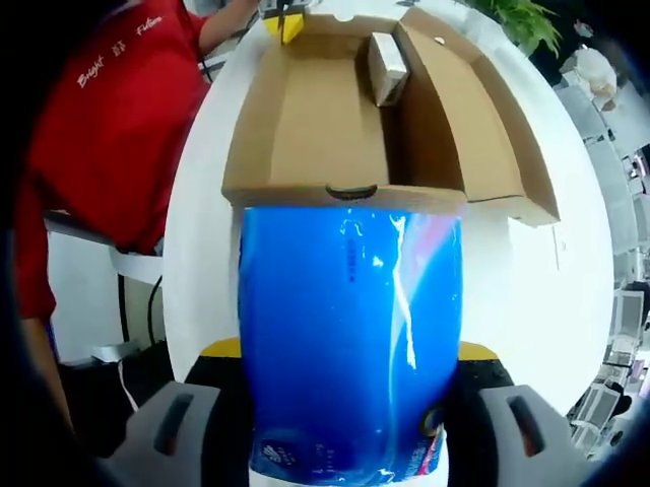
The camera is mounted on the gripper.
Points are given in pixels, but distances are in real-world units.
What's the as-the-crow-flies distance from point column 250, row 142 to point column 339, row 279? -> 13.9 centimeters
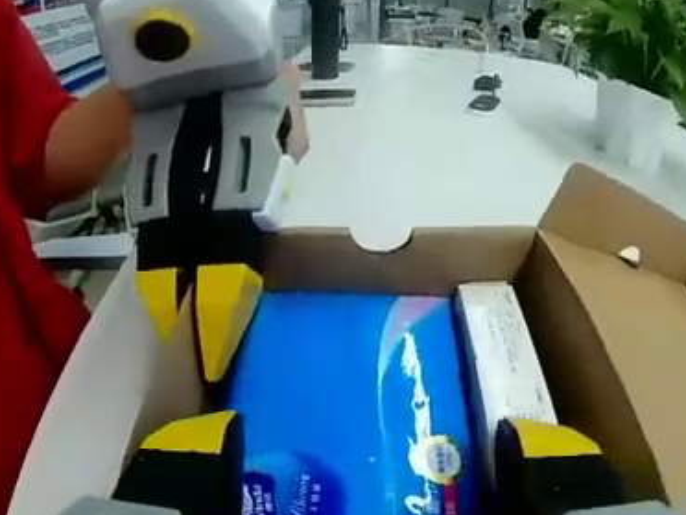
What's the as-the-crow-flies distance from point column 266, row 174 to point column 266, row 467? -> 10.8 centimeters
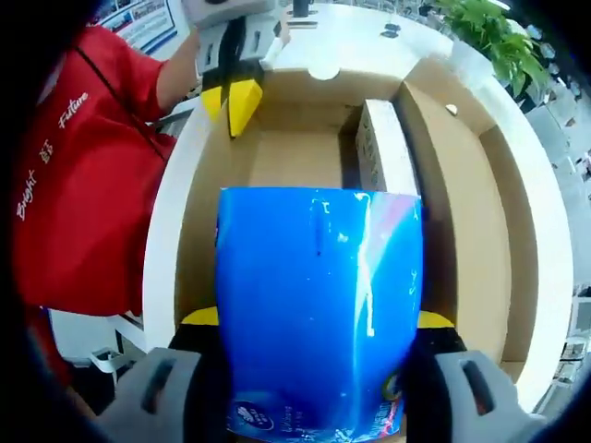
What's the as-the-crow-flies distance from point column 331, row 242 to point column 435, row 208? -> 8.2 centimeters
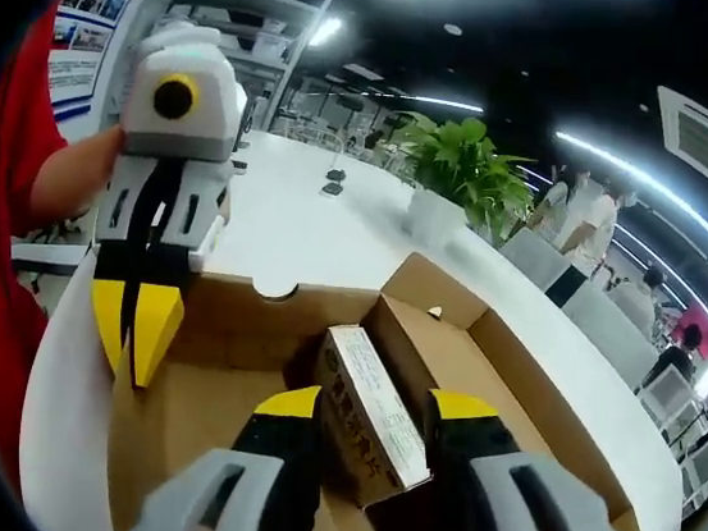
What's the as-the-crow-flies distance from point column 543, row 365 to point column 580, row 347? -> 36.1 centimeters
